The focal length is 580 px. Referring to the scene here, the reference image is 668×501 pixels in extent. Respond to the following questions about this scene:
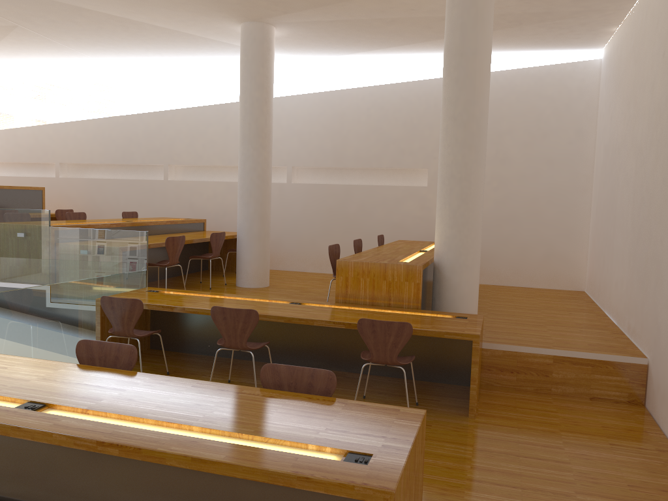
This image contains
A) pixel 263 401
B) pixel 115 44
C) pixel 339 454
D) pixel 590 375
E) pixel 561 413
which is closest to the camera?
pixel 339 454

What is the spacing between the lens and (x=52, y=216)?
9.01m

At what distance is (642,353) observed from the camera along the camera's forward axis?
15.1ft

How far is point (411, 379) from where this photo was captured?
4.94 metres

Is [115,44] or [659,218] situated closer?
[659,218]

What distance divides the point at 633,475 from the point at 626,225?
2943 mm

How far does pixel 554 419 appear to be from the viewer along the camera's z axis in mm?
4132

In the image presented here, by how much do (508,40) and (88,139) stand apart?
23.2ft

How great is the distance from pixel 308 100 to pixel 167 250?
12.5 feet

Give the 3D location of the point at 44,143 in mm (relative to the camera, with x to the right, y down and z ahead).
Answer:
(-5154, -1912, 10306)

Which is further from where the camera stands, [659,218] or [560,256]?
[560,256]

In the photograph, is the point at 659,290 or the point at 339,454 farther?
the point at 659,290

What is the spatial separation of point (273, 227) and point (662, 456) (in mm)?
6570

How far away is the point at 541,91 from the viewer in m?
7.93

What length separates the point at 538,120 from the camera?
26.1ft

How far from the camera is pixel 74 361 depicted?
15.9ft

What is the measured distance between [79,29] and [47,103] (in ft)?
9.62

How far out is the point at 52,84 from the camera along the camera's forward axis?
33.8 ft

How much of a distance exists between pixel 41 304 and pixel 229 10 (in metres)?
4.00

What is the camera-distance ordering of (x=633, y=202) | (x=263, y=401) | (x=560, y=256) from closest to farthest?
1. (x=263, y=401)
2. (x=633, y=202)
3. (x=560, y=256)

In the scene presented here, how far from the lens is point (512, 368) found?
473cm

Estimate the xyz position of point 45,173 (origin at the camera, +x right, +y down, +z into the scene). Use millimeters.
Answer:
(-5296, -1406, 10614)

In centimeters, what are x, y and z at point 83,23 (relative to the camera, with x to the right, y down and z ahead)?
(-333, -303, 771)
